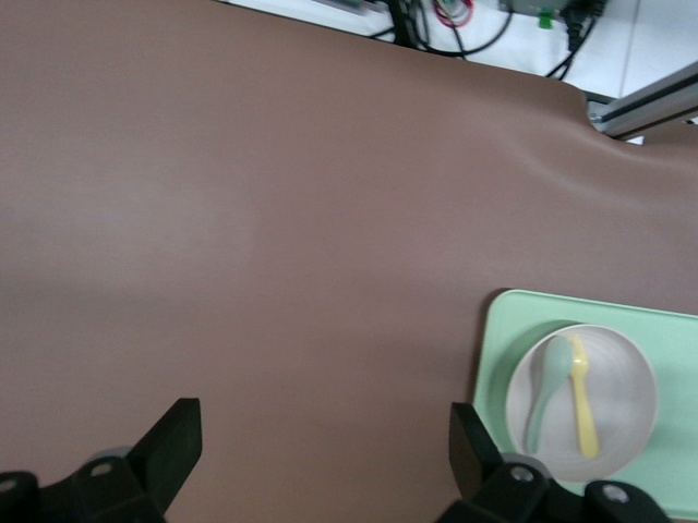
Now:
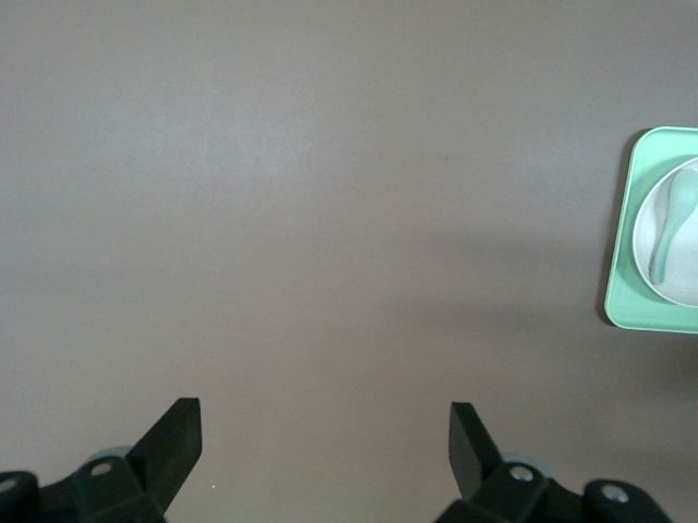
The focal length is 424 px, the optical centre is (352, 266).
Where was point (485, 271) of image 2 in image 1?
[346, 435]
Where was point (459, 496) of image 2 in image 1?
on the gripper
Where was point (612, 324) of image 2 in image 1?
hidden
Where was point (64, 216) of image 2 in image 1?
out of view
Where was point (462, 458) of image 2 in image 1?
on the gripper
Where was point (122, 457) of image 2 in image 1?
on the gripper
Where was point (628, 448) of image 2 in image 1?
out of view
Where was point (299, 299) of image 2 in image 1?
hidden
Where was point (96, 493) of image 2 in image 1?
on the gripper
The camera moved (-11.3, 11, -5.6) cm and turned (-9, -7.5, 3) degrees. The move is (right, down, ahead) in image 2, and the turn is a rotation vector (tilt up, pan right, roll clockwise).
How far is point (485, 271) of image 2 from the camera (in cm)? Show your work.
In image 1: (346, 435)
Lens distortion: small
Corrected for the turn = (346, 435) rotated by (9, 7.5, -3) degrees = (408, 361)
Disparity in y = 361 - 271 = 90 px
Pixels from centre = 361 - 266 = 95 px
Depth = (focal length · move down - pixels from centre · move ahead) / disparity = (424 · 11 - 95 · (-5.6)) / 90 = (4664 - (-532)) / 90 = 5196 / 90 = 57.7 cm
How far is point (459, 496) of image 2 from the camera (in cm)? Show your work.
In image 1: it moves with the camera, so can't triangulate
Depth ≈ 63.0 cm
